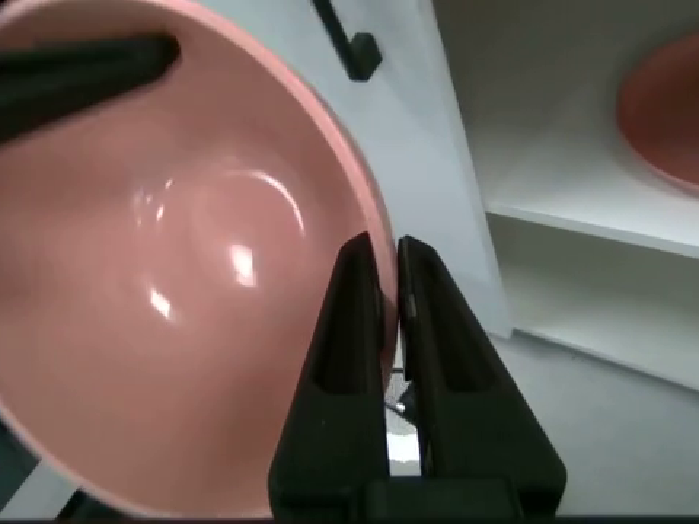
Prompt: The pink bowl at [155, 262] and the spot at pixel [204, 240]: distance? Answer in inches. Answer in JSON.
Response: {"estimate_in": 0.9}

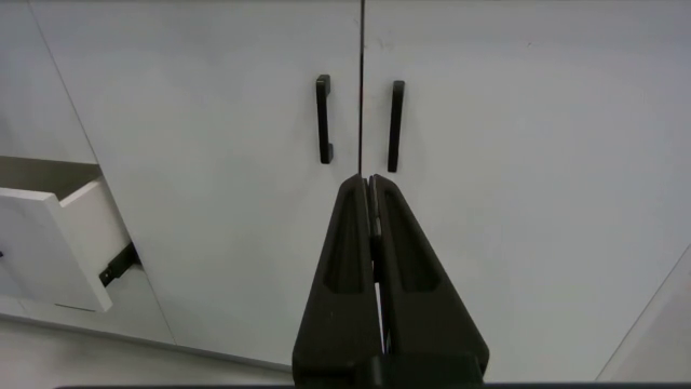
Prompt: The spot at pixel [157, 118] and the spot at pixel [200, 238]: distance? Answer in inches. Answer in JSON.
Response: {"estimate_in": 7.6}

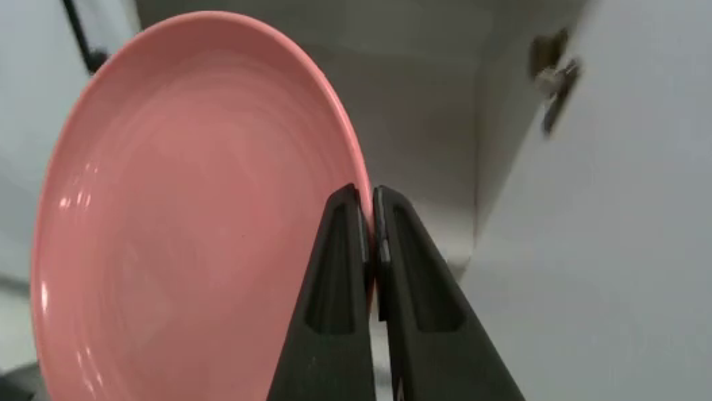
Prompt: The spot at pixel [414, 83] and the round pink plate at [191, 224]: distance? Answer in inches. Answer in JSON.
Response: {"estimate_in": 24.1}

